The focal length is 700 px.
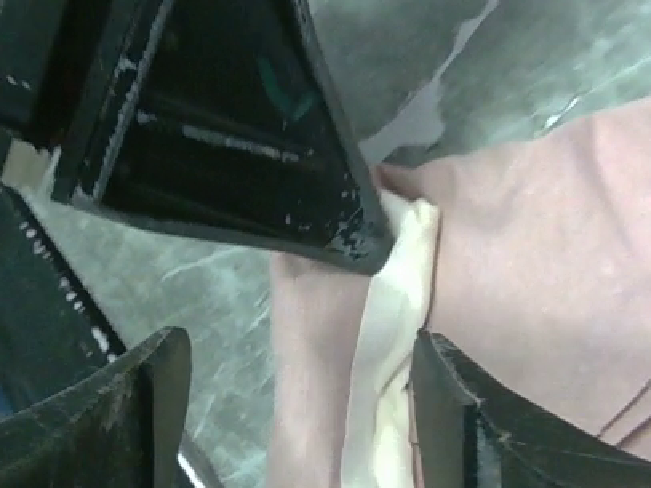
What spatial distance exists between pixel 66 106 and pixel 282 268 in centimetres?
8.8

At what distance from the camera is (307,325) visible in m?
0.191

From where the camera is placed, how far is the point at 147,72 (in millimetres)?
138

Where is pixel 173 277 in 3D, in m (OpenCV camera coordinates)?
(-0.054, 0.012, 0.247)

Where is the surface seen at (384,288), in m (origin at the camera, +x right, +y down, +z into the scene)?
(0.016, 0.012, 0.190)

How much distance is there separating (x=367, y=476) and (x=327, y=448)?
0.043 feet

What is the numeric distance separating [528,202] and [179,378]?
3.70 inches

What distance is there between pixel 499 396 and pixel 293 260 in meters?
0.109

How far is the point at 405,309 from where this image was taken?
189 millimetres

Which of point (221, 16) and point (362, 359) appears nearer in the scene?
point (221, 16)

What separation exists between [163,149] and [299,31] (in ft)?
0.125

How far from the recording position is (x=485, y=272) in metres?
0.184

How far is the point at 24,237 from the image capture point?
29.3 cm

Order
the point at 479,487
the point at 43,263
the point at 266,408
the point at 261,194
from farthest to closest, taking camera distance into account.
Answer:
the point at 43,263
the point at 266,408
the point at 261,194
the point at 479,487

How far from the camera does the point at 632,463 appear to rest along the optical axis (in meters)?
0.075

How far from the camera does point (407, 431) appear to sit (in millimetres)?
192

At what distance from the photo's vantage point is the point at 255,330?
8.88 inches

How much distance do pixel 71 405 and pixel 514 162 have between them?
0.120 meters

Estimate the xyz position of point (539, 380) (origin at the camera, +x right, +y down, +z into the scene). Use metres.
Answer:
(0.055, 0.035, 0.176)

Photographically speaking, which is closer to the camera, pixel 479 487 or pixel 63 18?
pixel 479 487

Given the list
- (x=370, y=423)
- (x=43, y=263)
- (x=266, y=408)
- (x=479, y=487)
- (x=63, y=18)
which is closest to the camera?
(x=479, y=487)

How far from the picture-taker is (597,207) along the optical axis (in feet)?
0.565

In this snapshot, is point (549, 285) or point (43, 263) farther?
point (43, 263)
